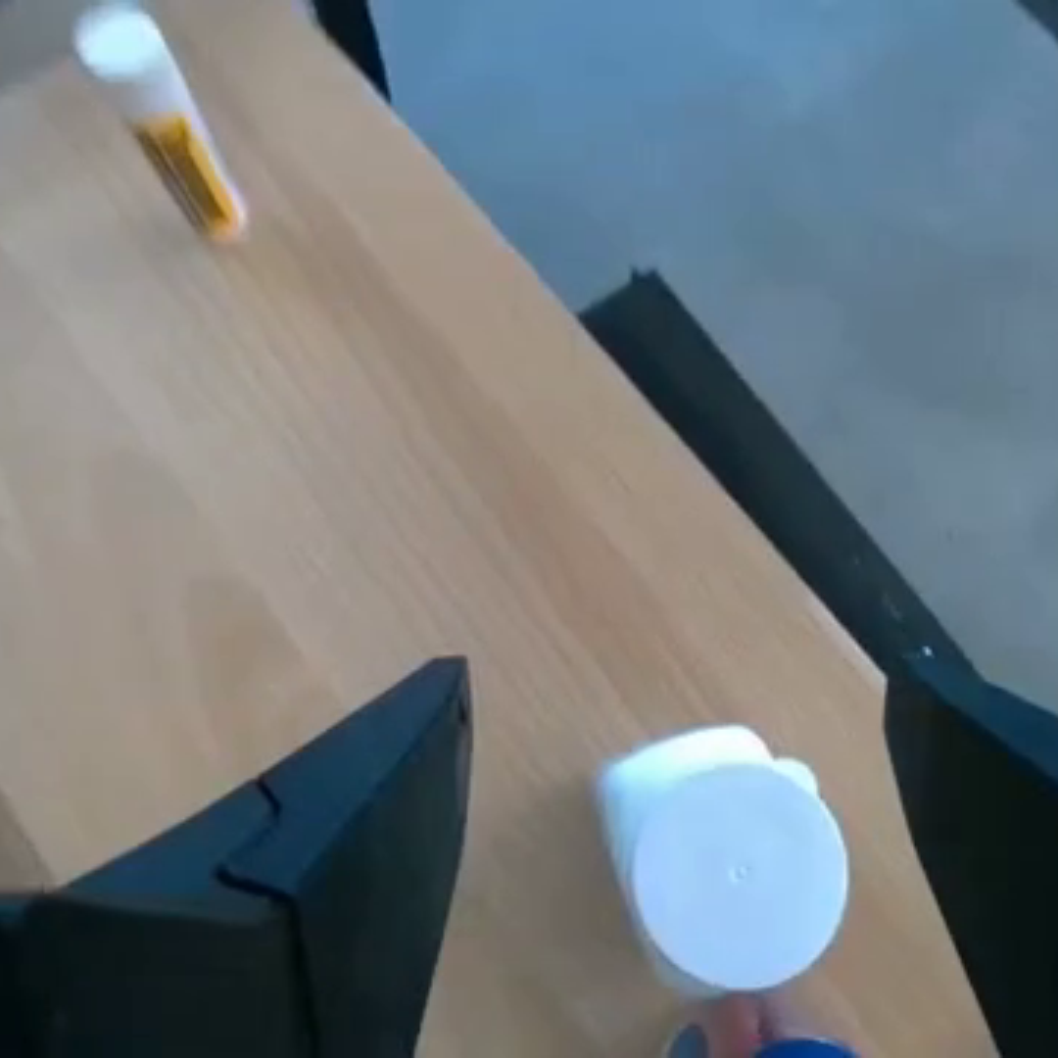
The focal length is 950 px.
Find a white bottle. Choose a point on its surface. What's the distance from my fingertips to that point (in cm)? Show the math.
Where the fingertips would meet: at (694, 694), depth: about 10.9 cm
White bottle: at (724, 841), depth: about 16.7 cm
Ahead = object depth - fingertip depth = 16.7 - 10.9 = 5.8 cm
Right of the fingertips: about 1.1 cm
Down from the fingertips: about 3.6 cm
Total distance = sqrt(ahead^2 + right^2 + down^2) = sqrt(5.8^2 + 1.1^2 + 3.6^2) = 6.9 cm
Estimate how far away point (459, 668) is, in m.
0.104
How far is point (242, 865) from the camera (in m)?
0.060
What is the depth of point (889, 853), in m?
0.249
